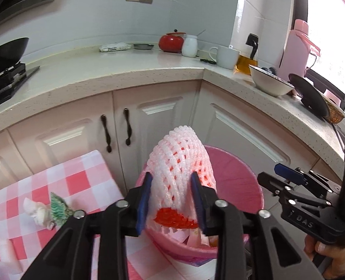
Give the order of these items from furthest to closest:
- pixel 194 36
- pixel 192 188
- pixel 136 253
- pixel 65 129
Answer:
1. pixel 194 36
2. pixel 65 129
3. pixel 136 253
4. pixel 192 188

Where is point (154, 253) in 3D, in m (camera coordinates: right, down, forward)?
(-0.030, 0.198, 0.197)

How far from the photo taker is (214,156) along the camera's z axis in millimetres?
333

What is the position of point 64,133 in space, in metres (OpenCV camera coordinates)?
(-0.267, -0.016, 0.292)

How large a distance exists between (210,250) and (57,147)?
0.397 metres

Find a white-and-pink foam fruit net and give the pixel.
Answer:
(180, 160)

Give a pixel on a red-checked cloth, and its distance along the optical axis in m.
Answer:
(77,181), 0.277 m

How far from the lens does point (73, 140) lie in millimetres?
315

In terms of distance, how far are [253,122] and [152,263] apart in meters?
0.409

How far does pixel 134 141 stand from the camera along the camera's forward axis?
45.9cm

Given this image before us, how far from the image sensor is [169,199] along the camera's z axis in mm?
105

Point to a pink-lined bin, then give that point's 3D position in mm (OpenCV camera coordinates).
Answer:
(234, 160), at (140, 46, 309)

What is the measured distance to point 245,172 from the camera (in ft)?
0.946

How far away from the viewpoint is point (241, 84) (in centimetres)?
33.1

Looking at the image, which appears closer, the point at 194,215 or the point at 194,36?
the point at 194,215

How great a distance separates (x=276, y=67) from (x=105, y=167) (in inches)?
37.86

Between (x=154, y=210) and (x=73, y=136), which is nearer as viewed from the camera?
(x=154, y=210)

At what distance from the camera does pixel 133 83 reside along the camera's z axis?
30.7 cm

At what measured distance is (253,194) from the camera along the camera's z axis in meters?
0.253
